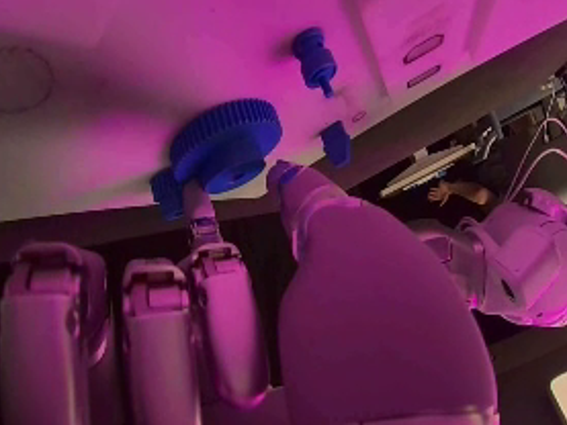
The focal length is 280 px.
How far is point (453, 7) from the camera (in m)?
0.104
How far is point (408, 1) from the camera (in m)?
0.094
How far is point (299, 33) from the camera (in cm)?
9.9
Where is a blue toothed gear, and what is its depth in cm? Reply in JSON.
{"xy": [228, 146], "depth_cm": 13.4}
